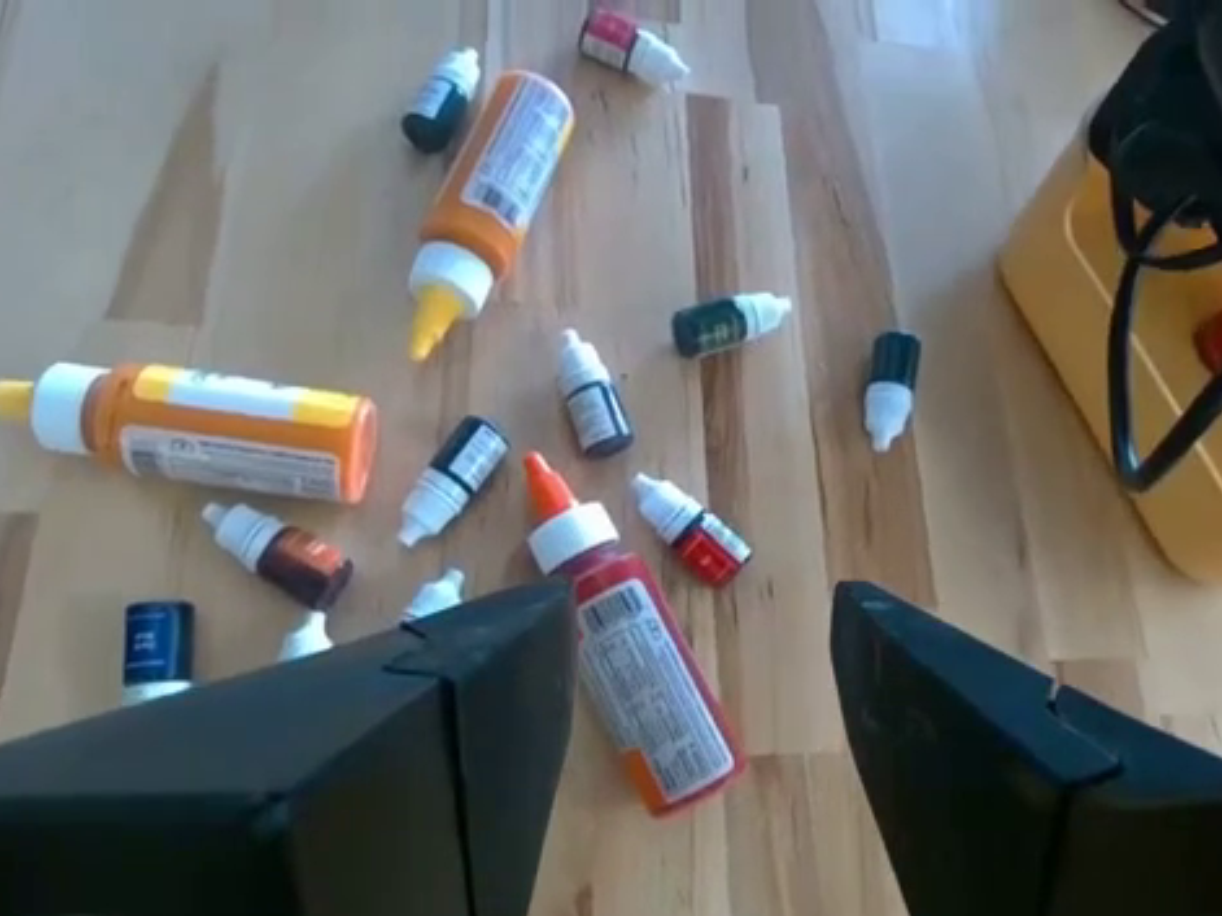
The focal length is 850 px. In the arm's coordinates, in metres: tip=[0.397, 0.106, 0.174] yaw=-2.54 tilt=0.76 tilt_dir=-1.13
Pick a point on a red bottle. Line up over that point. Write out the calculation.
Red bottle: at (639, 673)
Where the gripper would land: (585, 736)
Gap right in the image ≈ 0.014 m
Gap up in the image ≈ 0.016 m
Image right, in the arm's axes = (cos(yaw), sin(yaw)) = (cos(-2.54), sin(-2.54)) = (-0.824, -0.566)
Image up, in the arm's axes = (-sin(yaw), cos(yaw)) = (0.566, -0.824)
Move = gap right × image right + gap up × image up = 0.014 × (-0.824, -0.566) + 0.016 × (0.566, -0.824) = (-0.002, -0.021) m
Goal = tip + move = (0.397, 0.106) + (-0.002, -0.021) = (0.395, 0.085) m
Distance to move = √((-0.002)² + (-0.021)²) = 0.021 m
Lined up before moving (within 0.02 m)? 0.021 ≥ 0.02, so no
